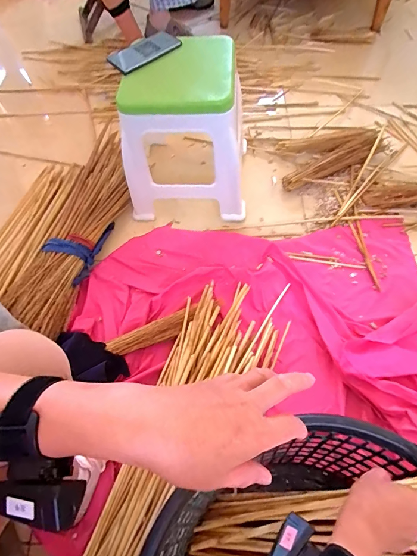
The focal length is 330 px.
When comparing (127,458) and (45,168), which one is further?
(45,168)

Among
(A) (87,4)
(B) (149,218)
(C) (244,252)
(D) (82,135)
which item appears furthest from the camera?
(A) (87,4)

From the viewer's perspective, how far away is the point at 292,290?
809mm

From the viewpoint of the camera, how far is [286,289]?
0.809 m

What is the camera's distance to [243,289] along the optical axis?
0.742 metres

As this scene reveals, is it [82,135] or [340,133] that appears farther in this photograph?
[82,135]

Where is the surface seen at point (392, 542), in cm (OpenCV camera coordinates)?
(20.9, 30.1, 38.0)

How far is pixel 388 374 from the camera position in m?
0.665

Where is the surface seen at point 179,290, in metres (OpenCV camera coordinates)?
(-0.072, 0.030, 0.814)

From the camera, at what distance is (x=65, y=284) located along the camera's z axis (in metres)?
0.792

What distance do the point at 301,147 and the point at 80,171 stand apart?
681 millimetres

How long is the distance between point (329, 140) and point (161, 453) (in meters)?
1.037

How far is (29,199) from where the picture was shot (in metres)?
1.032

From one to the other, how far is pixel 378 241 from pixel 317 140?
14.49 inches

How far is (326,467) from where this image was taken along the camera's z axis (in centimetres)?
61.3

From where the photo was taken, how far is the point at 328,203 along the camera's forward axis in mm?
936

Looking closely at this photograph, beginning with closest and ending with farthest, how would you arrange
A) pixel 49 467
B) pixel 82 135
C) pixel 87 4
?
pixel 49 467, pixel 82 135, pixel 87 4

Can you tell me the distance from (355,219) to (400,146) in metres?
0.337

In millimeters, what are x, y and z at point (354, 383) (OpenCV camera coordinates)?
(291, 209, 664)

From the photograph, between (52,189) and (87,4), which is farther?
(87,4)

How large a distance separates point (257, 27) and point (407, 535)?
1682 millimetres

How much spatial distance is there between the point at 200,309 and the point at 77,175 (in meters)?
0.597

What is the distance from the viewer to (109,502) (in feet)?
1.985
